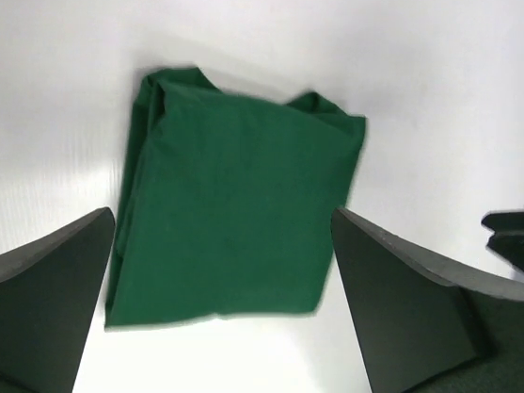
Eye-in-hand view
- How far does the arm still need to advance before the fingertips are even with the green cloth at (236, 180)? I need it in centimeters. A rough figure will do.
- Around 13 centimeters
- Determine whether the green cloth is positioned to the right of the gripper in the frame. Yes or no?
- Yes
